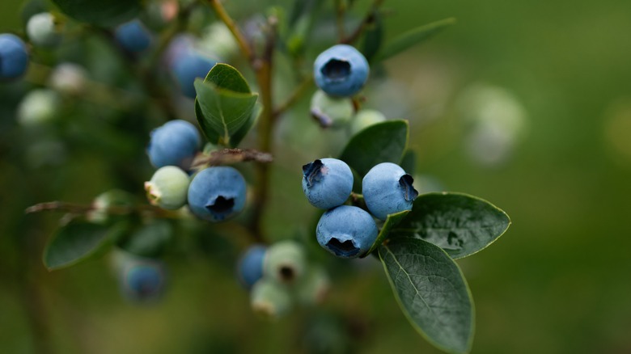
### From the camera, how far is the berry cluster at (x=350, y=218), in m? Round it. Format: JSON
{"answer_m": 0.21}

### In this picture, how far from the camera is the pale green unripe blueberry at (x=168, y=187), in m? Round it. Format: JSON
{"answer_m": 0.23}

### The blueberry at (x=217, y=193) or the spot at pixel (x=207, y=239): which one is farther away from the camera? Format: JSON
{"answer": "spot at pixel (x=207, y=239)"}

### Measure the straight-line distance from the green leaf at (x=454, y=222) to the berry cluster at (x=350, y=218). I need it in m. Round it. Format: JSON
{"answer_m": 0.03}

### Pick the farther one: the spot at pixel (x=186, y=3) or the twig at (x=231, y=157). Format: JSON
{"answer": "spot at pixel (x=186, y=3)"}

